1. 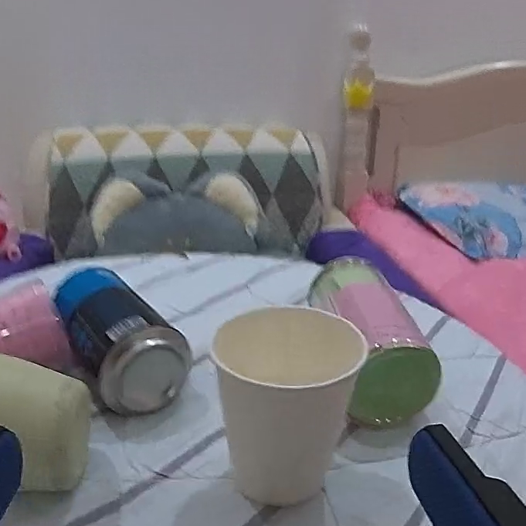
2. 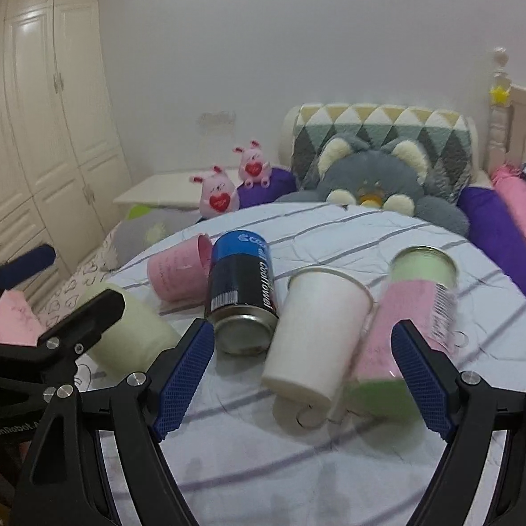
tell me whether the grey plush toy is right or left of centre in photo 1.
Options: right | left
left

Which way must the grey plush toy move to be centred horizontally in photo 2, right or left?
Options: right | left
left

